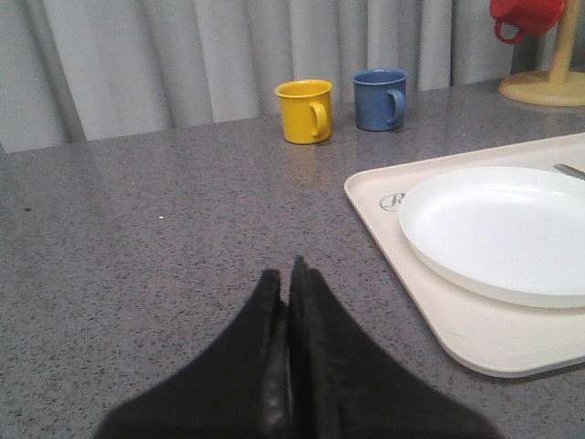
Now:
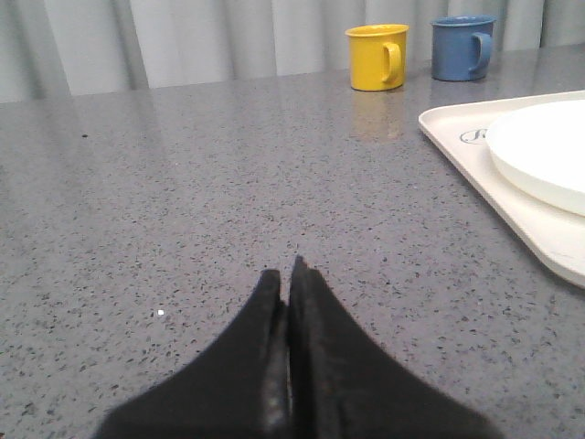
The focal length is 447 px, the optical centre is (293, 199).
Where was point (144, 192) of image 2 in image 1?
[96, 281]
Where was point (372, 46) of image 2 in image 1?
[300, 105]
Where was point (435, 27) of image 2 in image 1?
[355, 84]
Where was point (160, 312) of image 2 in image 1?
hidden
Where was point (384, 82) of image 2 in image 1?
[314, 137]
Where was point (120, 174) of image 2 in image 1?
[68, 258]
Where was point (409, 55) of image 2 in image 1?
[336, 98]
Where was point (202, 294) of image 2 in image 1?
hidden
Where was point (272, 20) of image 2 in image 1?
[206, 72]
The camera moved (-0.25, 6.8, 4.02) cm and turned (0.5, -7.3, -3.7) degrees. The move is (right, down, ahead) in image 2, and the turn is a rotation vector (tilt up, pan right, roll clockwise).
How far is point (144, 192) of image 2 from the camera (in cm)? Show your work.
In image 1: (96, 281)
Lens distortion: small
Corrected for the turn = (96, 281) rotated by (-0.5, 7.3, 3.7) degrees = (156, 271)
Disparity in y = 271 - 192 = 79 px
Pixels from centre = 271 - 199 = 72 px
Depth = (focal length · move down - pixels from centre · move ahead) / disparity = (447 · 6.8 - 72 · 4.02) / 79 = (3039.6 - 289.44) / 79 = 2750.16 / 79 = 34.8 cm
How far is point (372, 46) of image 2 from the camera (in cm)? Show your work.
In image 1: (300, 105)
Lens distortion: small
Corrected for the turn = (300, 105) rotated by (-0.5, 7.3, 3.7) degrees = (363, 111)
Disparity in y = 111 - 46 = 65 px
Pixels from centre = 111 - 199 = -88 px
Depth = (focal length · move down - pixels from centre · move ahead) / disparity = (447 · 6.8 - (-88) · 4.02) / 65 = (3039.6 - (-353.76)) / 65 = 3393.36 / 65 = 52.2 cm
